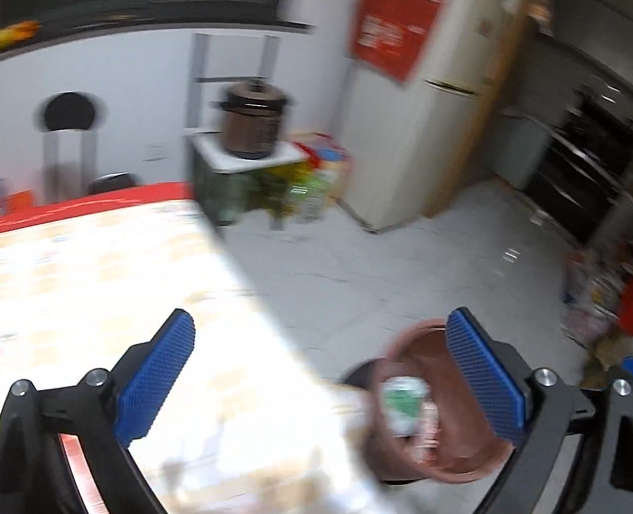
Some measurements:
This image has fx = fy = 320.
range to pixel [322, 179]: 1.5 metres
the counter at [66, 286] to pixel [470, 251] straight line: 2.0 metres
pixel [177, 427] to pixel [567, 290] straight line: 2.4 metres
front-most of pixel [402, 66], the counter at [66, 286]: the counter at [66, 286]
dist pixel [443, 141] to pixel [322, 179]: 0.7 metres
